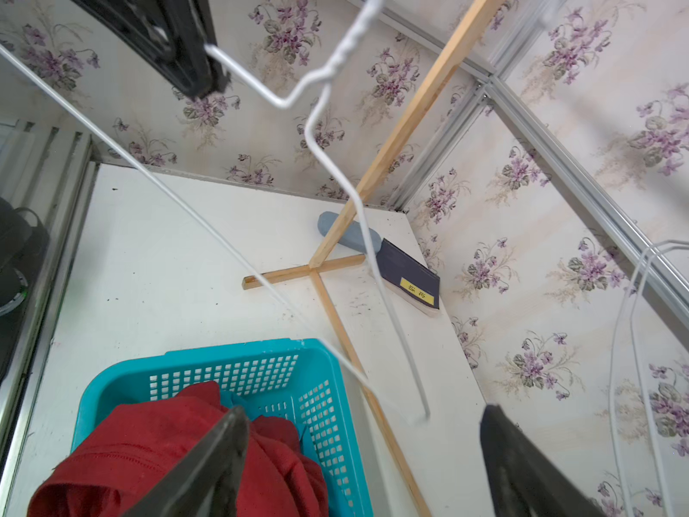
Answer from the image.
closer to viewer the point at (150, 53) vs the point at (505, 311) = The point at (150, 53).
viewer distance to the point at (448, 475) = 490 millimeters.
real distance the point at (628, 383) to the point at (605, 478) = 158 millimeters.
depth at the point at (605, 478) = 459 millimeters.
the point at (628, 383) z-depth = 440 millimeters.
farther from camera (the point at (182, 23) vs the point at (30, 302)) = The point at (30, 302).
